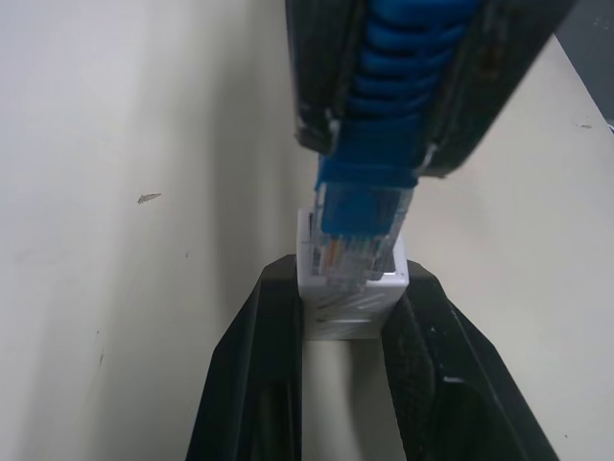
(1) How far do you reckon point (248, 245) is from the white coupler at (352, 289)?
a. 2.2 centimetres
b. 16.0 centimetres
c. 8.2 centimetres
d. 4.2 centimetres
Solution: d
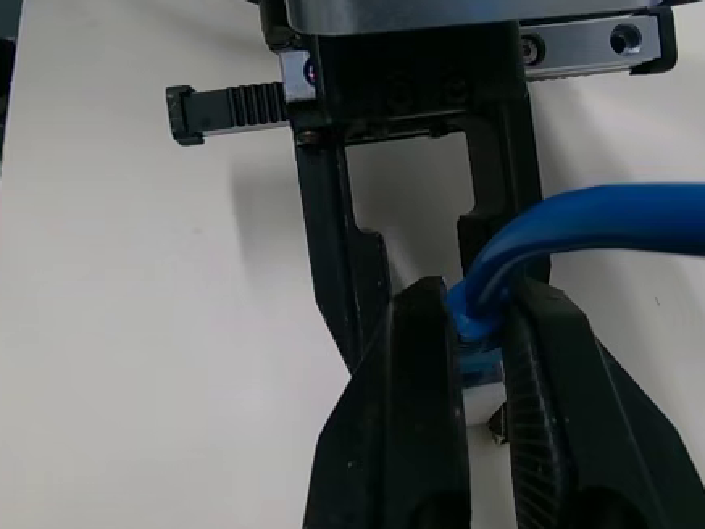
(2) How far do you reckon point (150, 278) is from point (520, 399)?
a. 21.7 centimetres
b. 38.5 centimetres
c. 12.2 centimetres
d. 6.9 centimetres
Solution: c
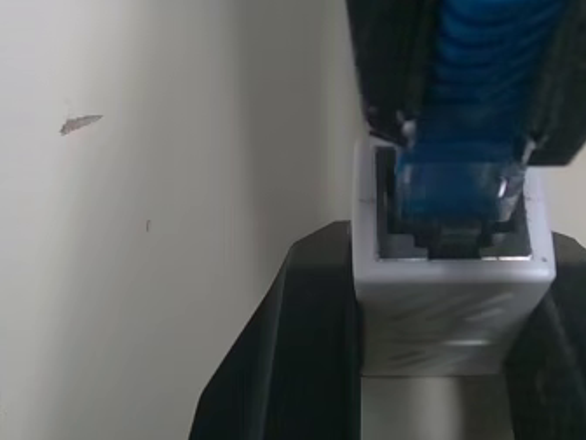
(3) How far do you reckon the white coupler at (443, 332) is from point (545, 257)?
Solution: 1.6 centimetres
